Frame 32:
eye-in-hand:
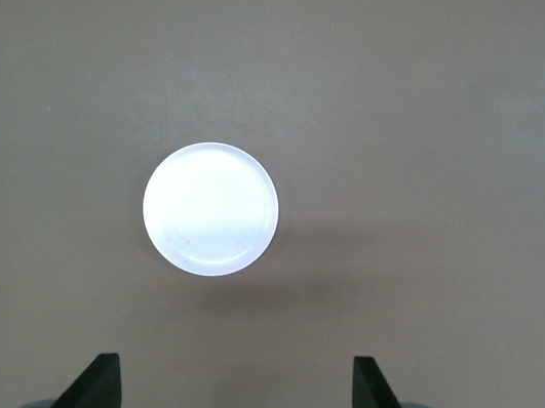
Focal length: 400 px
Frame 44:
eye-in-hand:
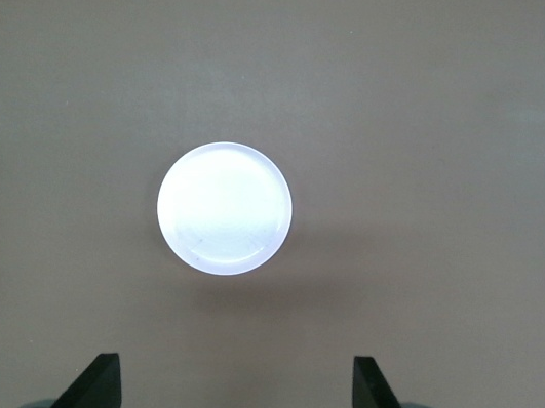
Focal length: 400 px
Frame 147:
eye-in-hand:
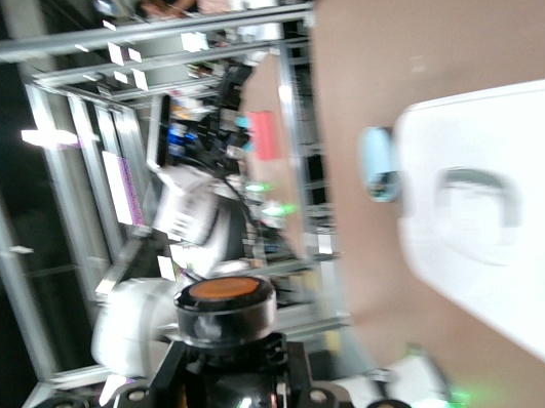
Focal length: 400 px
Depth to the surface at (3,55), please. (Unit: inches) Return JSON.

{"estimate_in": 47.4}

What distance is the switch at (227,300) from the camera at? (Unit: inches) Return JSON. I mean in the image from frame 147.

{"estimate_in": 5.0}

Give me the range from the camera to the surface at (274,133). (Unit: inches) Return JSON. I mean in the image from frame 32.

{"estimate_in": 22.0}

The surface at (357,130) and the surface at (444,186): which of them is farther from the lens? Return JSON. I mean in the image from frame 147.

{"estimate": "surface at (357,130)"}

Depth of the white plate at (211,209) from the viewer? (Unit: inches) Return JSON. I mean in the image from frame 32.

{"estimate_in": 22.0}

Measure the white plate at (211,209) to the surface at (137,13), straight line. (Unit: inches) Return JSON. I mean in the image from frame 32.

{"estimate_in": 11.0}

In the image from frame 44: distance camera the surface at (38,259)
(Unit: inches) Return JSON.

{"estimate_in": 21.9}

